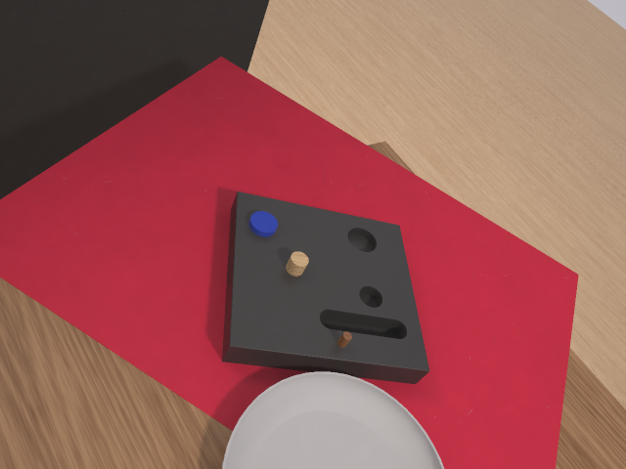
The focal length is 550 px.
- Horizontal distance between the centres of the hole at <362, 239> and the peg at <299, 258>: 96 millimeters
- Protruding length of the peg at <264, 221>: 7 millimeters
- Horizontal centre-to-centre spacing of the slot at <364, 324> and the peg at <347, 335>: 35 millimeters
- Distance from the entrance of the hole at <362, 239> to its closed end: 11 millimeters
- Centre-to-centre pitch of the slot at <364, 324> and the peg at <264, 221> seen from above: 141 millimeters
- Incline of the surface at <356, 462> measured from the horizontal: 0°
